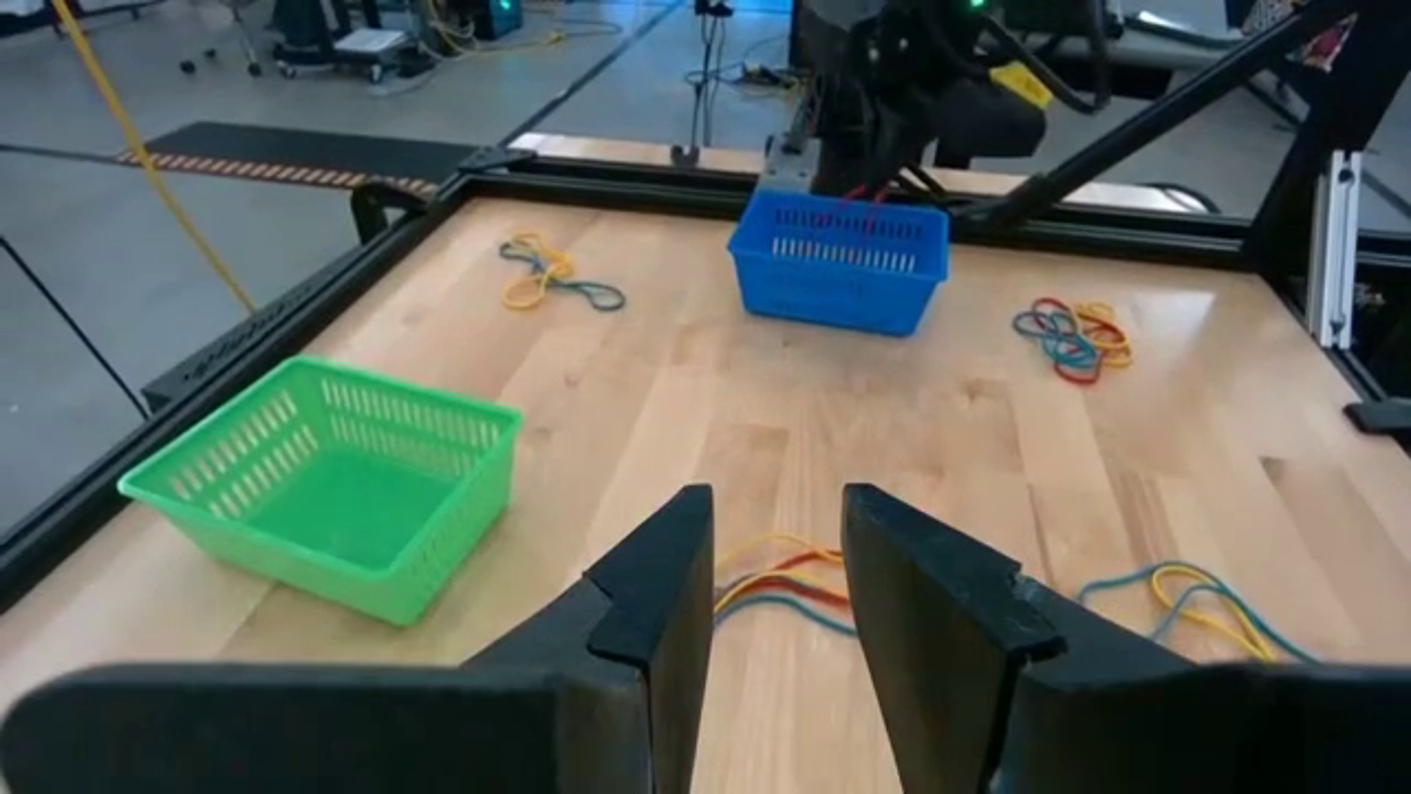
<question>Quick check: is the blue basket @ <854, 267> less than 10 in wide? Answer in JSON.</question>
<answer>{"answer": true}</answer>
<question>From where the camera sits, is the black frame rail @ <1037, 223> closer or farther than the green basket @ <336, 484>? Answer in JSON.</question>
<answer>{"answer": "farther"}</answer>
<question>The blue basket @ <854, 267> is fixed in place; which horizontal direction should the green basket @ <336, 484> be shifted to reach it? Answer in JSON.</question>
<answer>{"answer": "right"}</answer>
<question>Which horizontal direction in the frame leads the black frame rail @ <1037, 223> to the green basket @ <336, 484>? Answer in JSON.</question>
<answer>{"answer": "left"}</answer>
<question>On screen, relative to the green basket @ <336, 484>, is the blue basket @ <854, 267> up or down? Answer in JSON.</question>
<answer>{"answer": "up"}</answer>
